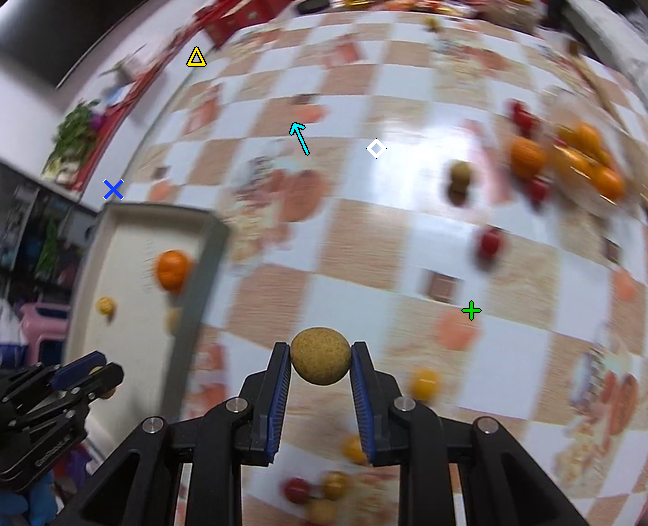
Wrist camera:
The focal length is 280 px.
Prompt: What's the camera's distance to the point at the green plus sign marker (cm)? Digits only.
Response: 17.7

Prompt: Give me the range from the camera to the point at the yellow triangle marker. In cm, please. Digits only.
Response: 140.6

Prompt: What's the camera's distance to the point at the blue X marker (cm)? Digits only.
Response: 122.2

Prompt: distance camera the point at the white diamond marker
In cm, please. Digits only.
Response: 23.7

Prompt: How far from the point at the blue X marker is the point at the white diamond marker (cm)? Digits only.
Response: 160.9

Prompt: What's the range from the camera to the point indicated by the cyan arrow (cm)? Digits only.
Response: 27.5

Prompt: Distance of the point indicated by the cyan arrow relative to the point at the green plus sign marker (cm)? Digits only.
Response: 24.7

